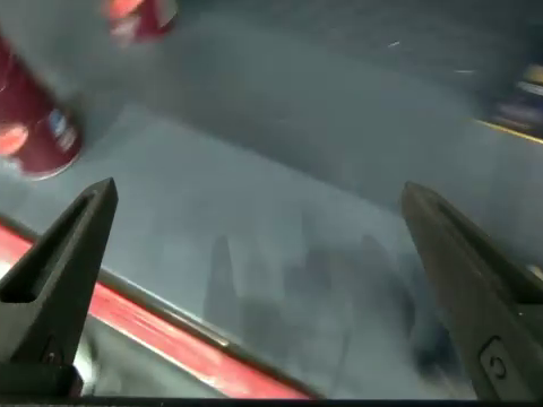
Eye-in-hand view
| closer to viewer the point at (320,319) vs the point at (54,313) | the point at (54,313) |
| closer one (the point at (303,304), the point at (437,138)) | the point at (303,304) |
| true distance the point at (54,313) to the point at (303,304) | 20.2 cm |
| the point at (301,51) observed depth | 37.4 cm |
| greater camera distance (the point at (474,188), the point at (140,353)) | the point at (474,188) |
